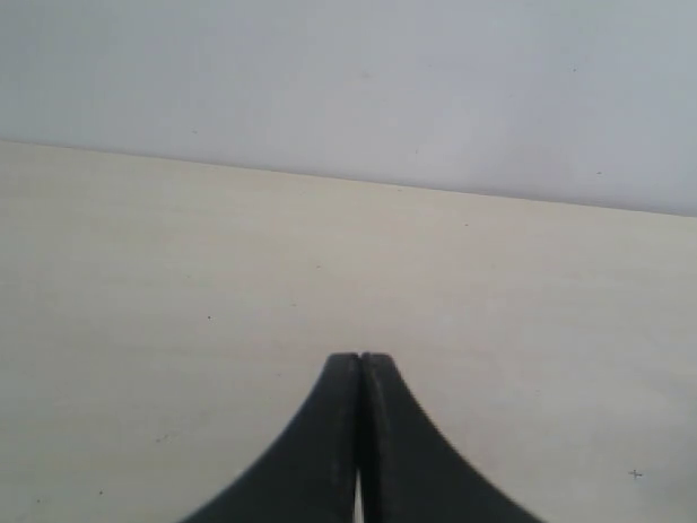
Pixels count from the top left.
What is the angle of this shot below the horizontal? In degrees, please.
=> 36
